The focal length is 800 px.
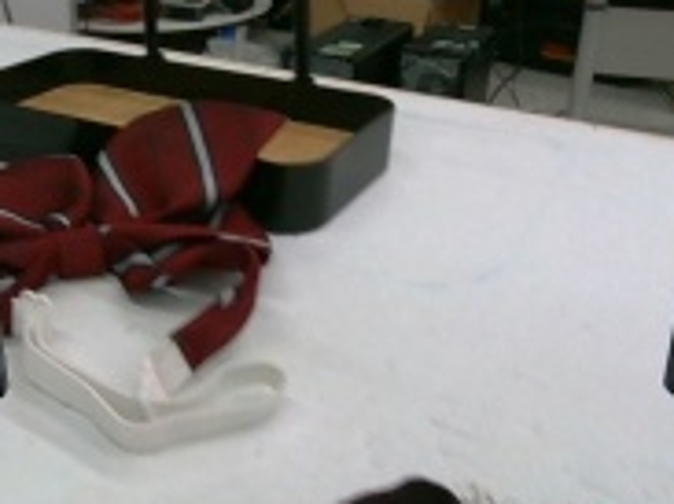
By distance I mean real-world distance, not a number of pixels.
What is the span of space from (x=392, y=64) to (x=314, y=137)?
149.3 centimetres

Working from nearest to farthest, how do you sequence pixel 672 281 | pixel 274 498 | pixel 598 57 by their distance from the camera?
pixel 274 498 → pixel 672 281 → pixel 598 57

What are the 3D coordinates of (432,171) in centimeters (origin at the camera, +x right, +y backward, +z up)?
(4.3, -37.2, 3.7)

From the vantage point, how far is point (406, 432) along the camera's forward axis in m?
0.214

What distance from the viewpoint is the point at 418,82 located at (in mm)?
1814

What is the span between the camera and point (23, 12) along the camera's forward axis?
2.382 m

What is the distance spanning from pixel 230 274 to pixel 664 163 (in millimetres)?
226

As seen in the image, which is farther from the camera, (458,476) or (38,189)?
(38,189)

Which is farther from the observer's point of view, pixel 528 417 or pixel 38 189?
pixel 38 189

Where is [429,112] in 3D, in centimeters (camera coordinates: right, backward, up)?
(4.9, -44.6, 7.7)

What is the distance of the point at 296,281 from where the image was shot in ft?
0.915

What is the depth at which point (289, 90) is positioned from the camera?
15.34 inches

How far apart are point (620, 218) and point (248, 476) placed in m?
0.205

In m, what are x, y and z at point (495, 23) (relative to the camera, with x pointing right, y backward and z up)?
(0.554, -2.890, 0.813)

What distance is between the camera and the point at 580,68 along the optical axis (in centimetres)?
181.4

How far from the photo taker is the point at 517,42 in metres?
2.883

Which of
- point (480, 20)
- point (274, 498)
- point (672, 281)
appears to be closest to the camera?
point (274, 498)

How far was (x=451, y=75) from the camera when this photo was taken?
5.871ft

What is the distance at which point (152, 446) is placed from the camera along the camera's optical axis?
0.201 meters

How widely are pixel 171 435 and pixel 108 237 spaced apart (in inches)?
3.50

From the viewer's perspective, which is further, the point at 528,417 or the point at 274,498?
the point at 528,417

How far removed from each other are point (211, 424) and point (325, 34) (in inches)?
67.89

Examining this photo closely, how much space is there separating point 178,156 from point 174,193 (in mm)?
18
